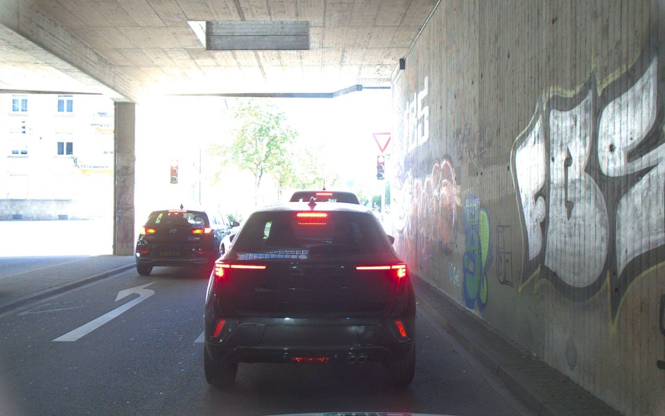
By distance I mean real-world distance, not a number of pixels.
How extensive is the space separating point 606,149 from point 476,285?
3659mm

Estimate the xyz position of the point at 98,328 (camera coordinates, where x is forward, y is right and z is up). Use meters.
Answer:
(6.94, -2.97, -1.46)

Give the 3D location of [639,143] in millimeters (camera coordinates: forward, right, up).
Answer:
(3845, 2072, 403)

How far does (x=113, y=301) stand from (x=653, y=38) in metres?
8.00

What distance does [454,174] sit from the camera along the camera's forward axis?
29.1 feet

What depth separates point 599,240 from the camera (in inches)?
173

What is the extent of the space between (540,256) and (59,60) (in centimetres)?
968

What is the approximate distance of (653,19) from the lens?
3.70 m

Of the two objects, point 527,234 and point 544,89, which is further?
point 527,234

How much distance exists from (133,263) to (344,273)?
1067cm

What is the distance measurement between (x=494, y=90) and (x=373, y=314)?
3810 millimetres

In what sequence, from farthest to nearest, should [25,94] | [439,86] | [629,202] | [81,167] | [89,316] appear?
[81,167], [25,94], [439,86], [89,316], [629,202]

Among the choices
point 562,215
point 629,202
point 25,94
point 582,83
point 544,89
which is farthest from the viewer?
point 25,94

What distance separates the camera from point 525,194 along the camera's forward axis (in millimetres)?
5882

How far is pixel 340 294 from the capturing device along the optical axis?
14.4ft

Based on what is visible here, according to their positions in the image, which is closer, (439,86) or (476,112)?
(476,112)

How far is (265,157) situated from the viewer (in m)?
56.7

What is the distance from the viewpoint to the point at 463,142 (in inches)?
328

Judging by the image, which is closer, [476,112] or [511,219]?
[511,219]

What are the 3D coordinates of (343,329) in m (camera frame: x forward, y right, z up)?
(4.19, 0.04, -0.89)

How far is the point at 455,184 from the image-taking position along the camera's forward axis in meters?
8.85

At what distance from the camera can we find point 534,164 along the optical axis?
5.70 metres

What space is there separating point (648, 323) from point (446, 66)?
21.3 feet
